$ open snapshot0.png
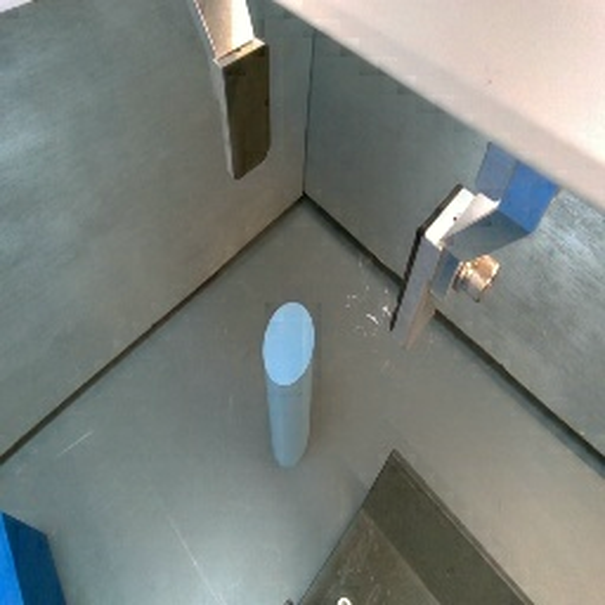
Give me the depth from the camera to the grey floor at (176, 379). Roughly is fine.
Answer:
314 mm
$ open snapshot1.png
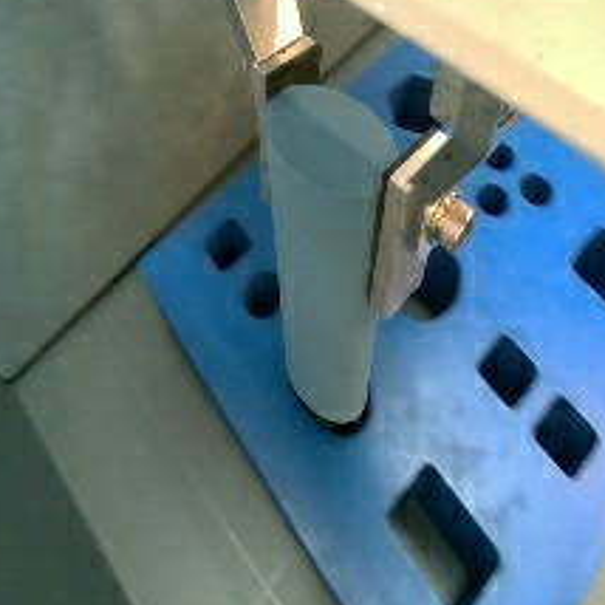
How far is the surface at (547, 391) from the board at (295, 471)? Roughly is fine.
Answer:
121 mm
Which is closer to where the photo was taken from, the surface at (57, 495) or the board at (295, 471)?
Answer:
The board at (295, 471)
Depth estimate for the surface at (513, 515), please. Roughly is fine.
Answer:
184 mm
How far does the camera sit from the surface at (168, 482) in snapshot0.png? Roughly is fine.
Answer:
275 mm
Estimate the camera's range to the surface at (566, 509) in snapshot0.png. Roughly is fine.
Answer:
265 mm
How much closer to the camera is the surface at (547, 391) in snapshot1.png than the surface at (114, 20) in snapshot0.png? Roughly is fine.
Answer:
86 mm
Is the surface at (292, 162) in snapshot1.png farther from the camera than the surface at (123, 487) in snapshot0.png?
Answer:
No
